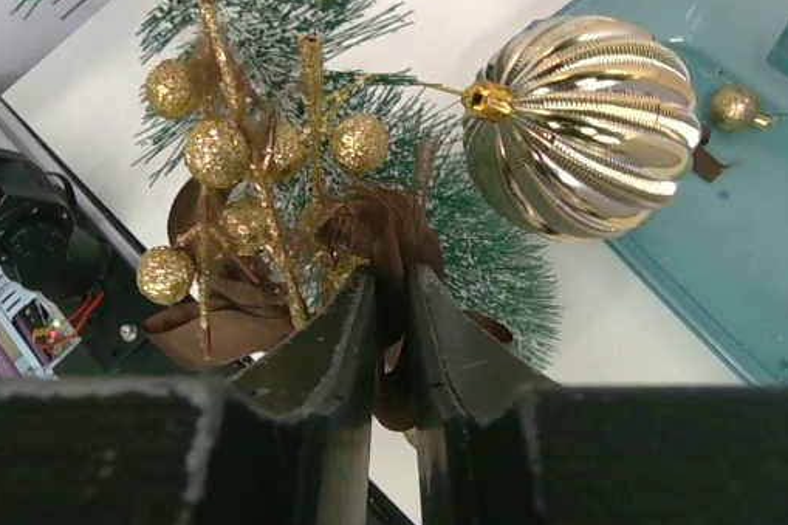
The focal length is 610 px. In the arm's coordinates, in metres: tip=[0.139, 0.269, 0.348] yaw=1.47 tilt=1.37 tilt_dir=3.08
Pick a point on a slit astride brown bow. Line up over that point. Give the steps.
Slit astride brown bow: pixel (389, 233)
Spot straight below the gripper: (390, 279)
Gap right in the picture ≈ 0.001 m
Gap up in the picture ≈ 0.010 m
Picture right, in the arm's axes = (cos(yaw), sin(yaw)) = (cos(1.47), sin(1.47)) = (0.101, 0.995)
Picture up, in the arm's axes = (-sin(yaw), cos(yaw)) = (-0.995, 0.101)
Move = gap right × picture right + gap up × picture up = 0.001 × (0.101, 0.995) + 0.010 × (-0.995, 0.101) = (-0.010, 0.002) m
New position = tip + move = (0.139, 0.269) + (-0.010, 0.002) = (0.129, 0.271) m
Length of the move = √((-0.010)² + 0.002²) = 0.010 m
Lined up to begin with (within 0.02 m)? 0.010 < 0.02, so yes
